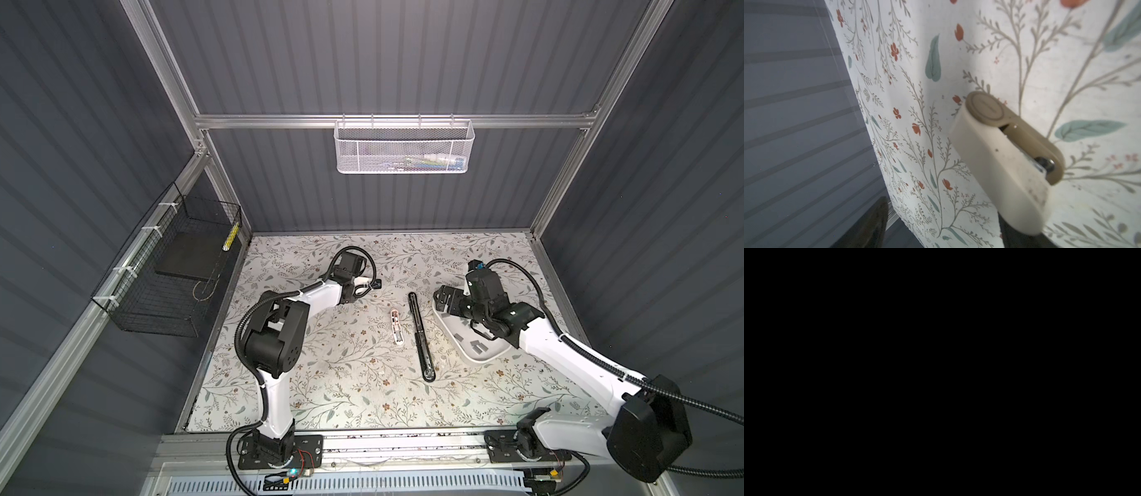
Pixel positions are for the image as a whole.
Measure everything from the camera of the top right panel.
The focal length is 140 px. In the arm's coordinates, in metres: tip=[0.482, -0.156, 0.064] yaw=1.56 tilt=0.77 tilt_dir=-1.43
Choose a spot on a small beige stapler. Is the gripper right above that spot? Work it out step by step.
Small beige stapler: at (1001, 154)
Going straight down, the gripper lands at: (977, 163)
Gap right in the picture: about 0.024 m
Gap up in the picture: about 0.046 m
Picture right, in the arm's axes = (cos(yaw), sin(yaw)) = (cos(1.56), sin(1.56)) = (0.011, 1.000)
Picture up, in the arm's axes = (-sin(yaw), cos(yaw)) = (-1.000, 0.011)
Move = gap right * picture right + gap up * picture up = 0.024 * (0.011, 1.000) + 0.046 * (-1.000, 0.011) = (-0.046, 0.025) m
Target = tip + move = (0.482, -0.156) + (-0.046, 0.025) = (0.436, -0.131) m
Length of the move = sqrt((-0.046)^2 + 0.025^2) = 0.052 m
Lined up (within 0.02 m)? 0.052 >= 0.02, so no
